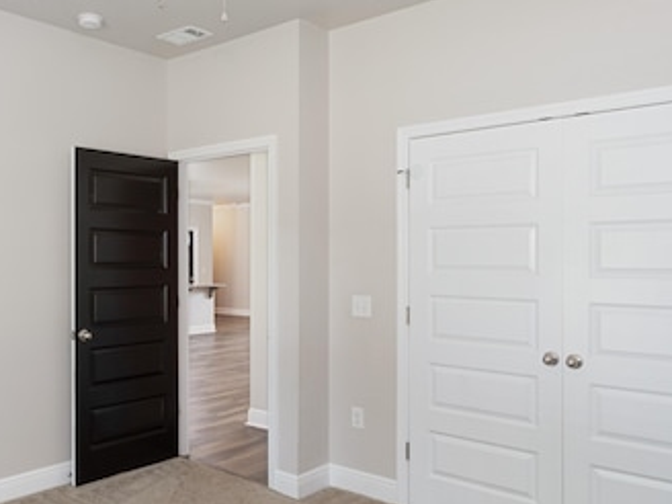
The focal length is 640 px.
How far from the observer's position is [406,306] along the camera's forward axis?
3.79m

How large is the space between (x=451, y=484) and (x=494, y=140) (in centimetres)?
186

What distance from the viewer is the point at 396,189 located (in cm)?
383

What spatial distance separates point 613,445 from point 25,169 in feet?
11.2

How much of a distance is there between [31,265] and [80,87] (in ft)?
3.90

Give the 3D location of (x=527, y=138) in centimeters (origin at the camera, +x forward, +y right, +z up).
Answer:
(344, 92, 57)

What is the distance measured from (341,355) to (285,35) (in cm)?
198

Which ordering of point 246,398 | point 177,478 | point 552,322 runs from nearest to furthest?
point 552,322 < point 177,478 < point 246,398

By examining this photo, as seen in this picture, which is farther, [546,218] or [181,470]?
[181,470]

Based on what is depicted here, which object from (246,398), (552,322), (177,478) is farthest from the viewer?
(246,398)

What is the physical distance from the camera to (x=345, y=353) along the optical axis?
403 centimetres

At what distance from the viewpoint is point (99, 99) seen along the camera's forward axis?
4003 millimetres

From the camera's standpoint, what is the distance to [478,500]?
3573 millimetres

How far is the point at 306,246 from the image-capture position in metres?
3.91

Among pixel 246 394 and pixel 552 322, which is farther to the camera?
pixel 246 394

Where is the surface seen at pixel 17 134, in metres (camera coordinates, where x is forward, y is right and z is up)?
(3.53, -1.88, 0.70)

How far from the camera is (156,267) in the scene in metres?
4.24

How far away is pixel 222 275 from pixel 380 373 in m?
10.7

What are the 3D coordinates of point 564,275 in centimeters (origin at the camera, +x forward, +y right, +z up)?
(335, 106, -11)

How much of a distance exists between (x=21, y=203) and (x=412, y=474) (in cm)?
276

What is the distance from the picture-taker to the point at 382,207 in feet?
12.8

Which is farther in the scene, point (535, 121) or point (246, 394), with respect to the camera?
point (246, 394)

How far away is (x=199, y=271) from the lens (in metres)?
11.9
